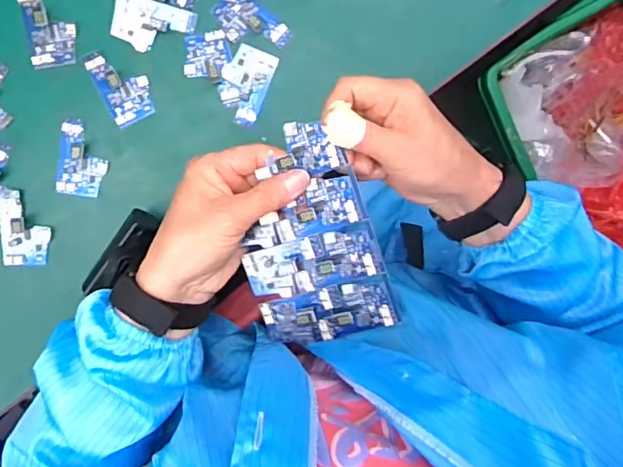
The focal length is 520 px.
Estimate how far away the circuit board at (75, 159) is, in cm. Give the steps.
Opposite edges: (79, 118), (71, 195)
Real size ≈ 6.0 cm
Apparent size = sqrt((79 - 71)^2 + (195 - 118)^2) = 77 px
Depth = focal length * real size / apparent size = 520 * 6.0 / 77 = 40.5 cm
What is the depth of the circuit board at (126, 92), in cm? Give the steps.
Opposite edges: (95, 52), (134, 123)
Real size ≈ 6.3 cm
Apparent size = sqrt((134 - 95)^2 + (123 - 52)^2) = 81 px
Depth = focal length * real size / apparent size = 520 * 6.3 / 81 = 40.4 cm
